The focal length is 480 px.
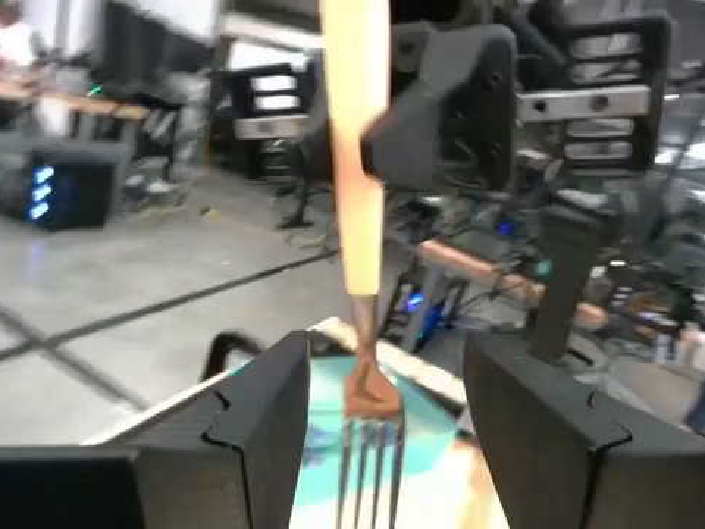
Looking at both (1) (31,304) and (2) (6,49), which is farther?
(2) (6,49)

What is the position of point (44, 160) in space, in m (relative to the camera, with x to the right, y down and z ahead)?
(-1.894, -0.638, 2.865)

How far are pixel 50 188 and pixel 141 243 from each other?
660 mm

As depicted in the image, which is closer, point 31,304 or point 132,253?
point 31,304

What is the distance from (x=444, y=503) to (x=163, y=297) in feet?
7.889

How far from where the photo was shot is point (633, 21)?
173 millimetres

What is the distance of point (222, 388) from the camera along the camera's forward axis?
0.074 meters

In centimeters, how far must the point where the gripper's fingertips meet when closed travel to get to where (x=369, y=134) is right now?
6.8

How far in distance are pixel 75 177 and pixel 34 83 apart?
0.648 m

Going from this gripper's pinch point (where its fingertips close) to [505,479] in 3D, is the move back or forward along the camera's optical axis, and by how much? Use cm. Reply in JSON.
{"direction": "back", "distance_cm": 2.5}

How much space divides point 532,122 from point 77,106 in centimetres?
344.2

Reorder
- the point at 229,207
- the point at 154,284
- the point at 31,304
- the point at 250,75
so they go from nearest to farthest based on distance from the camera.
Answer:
the point at 250,75 → the point at 31,304 → the point at 154,284 → the point at 229,207

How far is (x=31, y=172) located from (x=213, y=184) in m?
2.801

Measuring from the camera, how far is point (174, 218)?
13.370ft

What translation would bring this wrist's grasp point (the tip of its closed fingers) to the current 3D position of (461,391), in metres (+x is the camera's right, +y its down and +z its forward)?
(0.190, 0.211, 0.755)

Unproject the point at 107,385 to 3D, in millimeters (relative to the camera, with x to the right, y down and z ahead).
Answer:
(-957, 473, 1823)

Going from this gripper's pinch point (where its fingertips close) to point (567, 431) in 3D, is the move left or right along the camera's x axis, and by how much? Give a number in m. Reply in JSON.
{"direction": "right", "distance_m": 0.022}

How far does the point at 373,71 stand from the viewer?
0.143 m

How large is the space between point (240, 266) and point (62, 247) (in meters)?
1.155

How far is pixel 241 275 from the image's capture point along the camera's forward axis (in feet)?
11.007

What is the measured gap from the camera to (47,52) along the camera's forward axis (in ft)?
11.329

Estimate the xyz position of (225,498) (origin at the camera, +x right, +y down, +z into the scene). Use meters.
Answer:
(-0.014, 0.026, 0.052)

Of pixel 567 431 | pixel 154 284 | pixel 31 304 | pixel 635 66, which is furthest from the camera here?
pixel 154 284

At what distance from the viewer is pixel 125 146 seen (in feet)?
11.176

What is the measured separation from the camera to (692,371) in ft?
11.695

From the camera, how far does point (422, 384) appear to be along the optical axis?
0.810 metres

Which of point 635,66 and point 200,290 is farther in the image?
point 200,290
